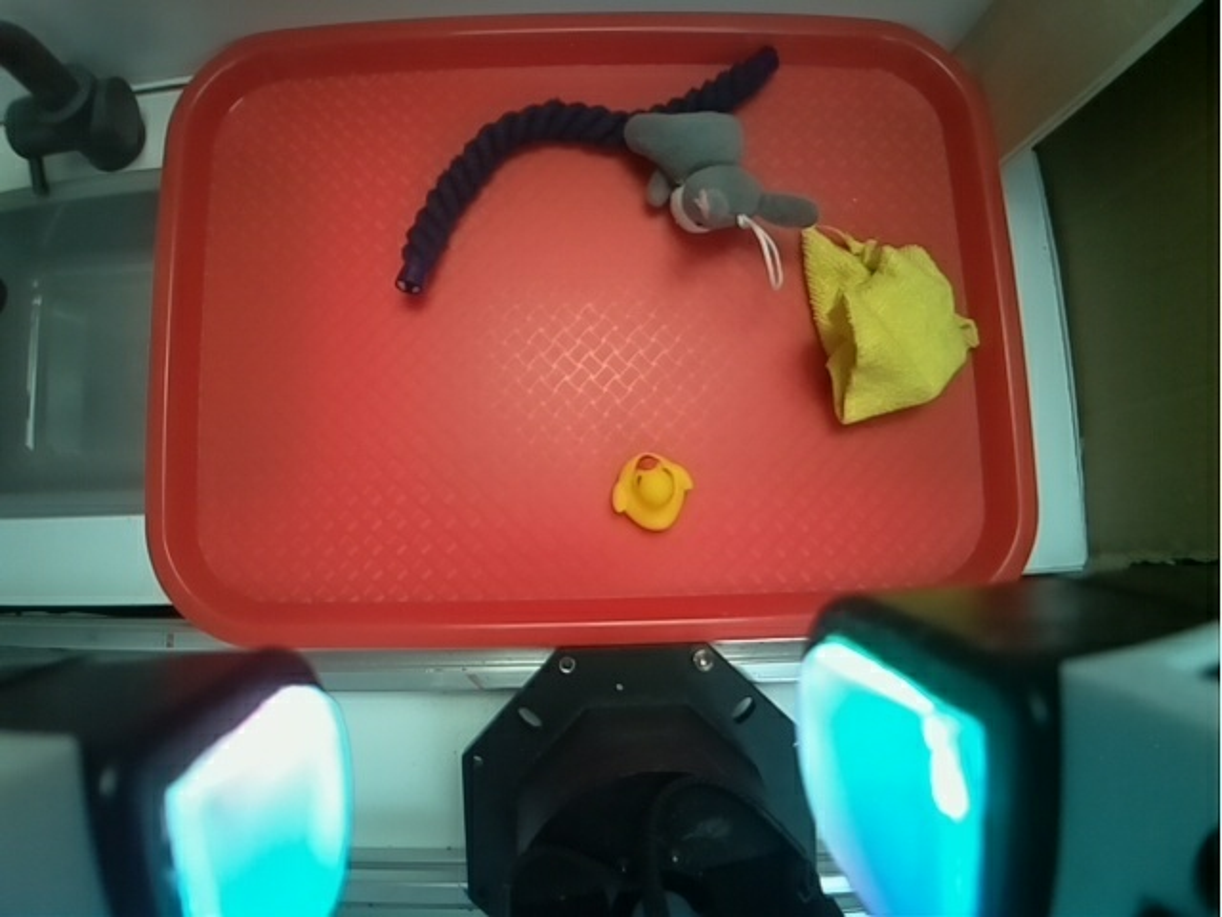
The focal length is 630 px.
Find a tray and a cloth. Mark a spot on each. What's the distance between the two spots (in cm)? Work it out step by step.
Tray: at (384, 518), depth ≈ 28.2 cm
Cloth: at (883, 325), depth ≈ 26.9 cm
Offset across the image ≈ 23.5 cm
Depth offset = 28.2 - 26.9 = 1.3 cm
Total distance = √(offset across the image² + depth offset²) = √(23.5² + 1.3²) = 23.5 cm
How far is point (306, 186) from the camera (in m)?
0.295
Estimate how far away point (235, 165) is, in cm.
29.6
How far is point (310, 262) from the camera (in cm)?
29.2
